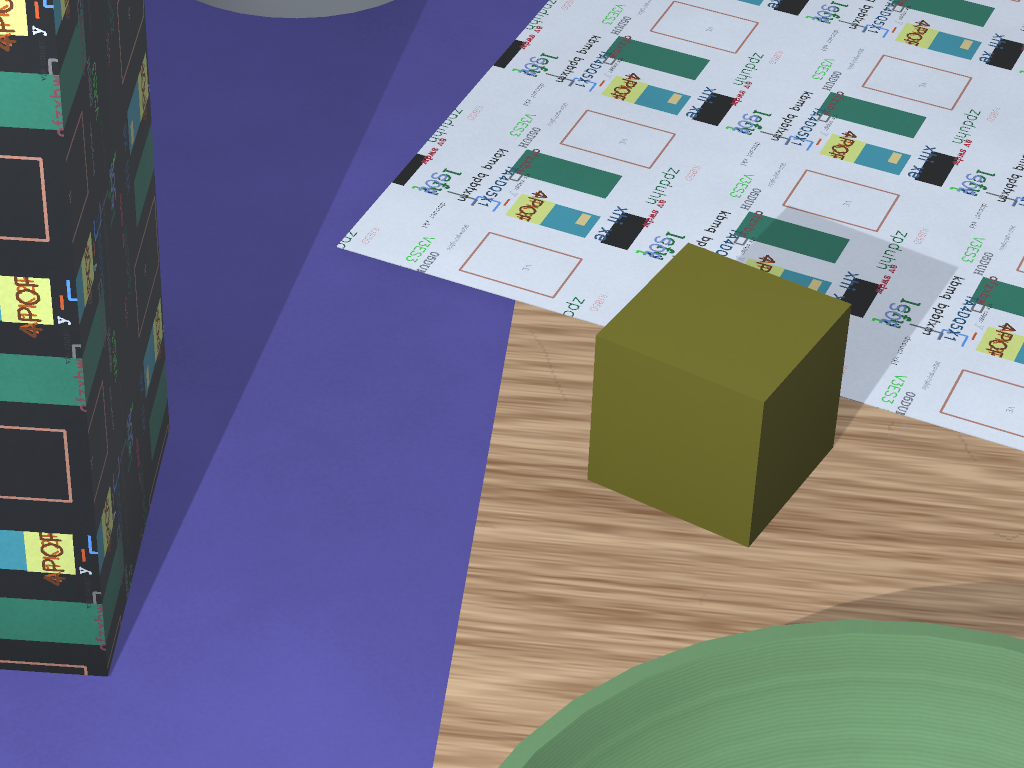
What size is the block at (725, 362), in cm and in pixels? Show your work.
Real span ≈ 4.8 cm
Edge pixels: (668, 513), (760, 270)
Apparent span = √((760 − 668)² + (513 − 270)²) = 260 px
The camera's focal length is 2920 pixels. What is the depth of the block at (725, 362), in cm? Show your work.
Distance from the camera = focal length × real span ÷ apparent span = 2920 × 4.8 ÷ 260 = 53.9 cm
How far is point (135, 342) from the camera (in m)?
0.505
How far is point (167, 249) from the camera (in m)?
0.596
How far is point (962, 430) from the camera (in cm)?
55.6
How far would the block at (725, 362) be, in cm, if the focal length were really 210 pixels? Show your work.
Distance from the camera = focal length × real span ÷ apparent span = 210 × 4.8 ÷ 260 = 3.9 cm
